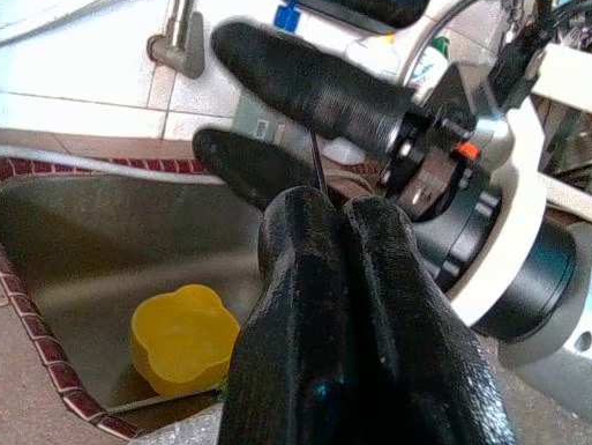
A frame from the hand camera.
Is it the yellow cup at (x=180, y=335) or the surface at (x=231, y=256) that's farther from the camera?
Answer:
surface at (x=231, y=256)
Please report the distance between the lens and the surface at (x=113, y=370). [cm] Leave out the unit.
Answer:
43.3
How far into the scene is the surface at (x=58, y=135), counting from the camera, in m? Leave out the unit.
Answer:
0.484
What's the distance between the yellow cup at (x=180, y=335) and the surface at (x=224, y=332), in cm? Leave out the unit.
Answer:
4.7
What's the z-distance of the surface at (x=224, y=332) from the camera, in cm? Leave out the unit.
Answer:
47.8
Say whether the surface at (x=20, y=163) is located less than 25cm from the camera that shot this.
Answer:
No
